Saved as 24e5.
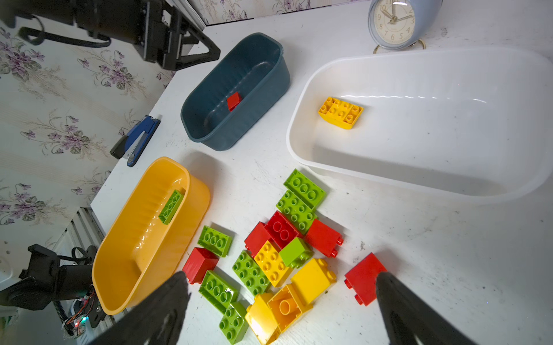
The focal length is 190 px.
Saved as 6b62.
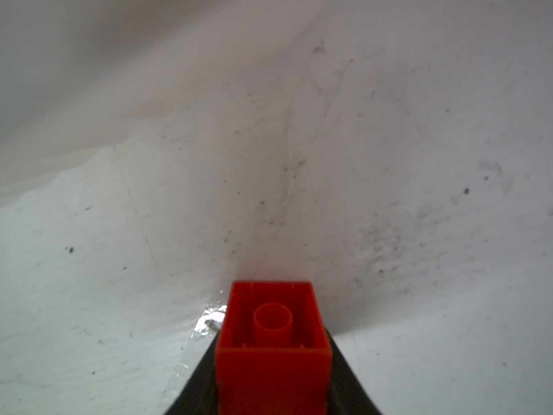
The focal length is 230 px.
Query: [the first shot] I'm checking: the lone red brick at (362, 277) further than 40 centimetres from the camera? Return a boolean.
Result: False
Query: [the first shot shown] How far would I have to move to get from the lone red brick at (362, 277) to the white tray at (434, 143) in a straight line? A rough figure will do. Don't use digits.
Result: Eighteen centimetres.
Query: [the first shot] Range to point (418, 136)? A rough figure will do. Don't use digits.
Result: Twenty-six centimetres.
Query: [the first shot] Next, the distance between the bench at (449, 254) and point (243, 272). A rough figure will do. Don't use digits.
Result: Twenty-five centimetres.
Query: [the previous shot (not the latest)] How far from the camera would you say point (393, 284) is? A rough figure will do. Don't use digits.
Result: Eight centimetres.
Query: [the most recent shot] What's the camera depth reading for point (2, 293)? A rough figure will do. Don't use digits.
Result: Nine centimetres.
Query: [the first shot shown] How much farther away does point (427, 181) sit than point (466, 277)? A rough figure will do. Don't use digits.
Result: Four centimetres.
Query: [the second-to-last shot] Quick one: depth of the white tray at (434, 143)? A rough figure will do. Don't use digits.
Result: Twenty-four centimetres.
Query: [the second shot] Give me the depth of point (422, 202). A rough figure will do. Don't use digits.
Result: Eight centimetres.
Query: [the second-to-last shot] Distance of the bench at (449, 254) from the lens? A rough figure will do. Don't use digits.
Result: Twenty centimetres.
